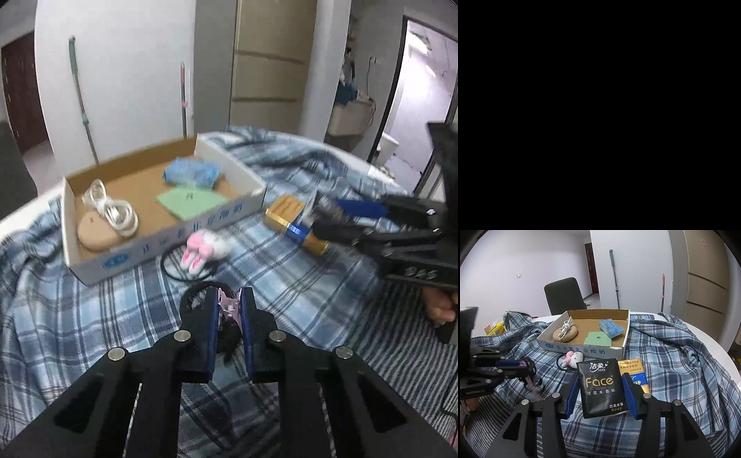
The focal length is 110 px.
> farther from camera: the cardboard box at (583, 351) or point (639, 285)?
point (639, 285)
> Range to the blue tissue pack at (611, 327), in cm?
27.5 centimeters
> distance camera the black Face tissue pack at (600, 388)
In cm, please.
10.5 centimeters
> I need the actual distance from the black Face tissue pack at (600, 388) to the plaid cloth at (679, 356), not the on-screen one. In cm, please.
21.6 centimeters
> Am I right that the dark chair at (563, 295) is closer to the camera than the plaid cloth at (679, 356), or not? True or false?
false
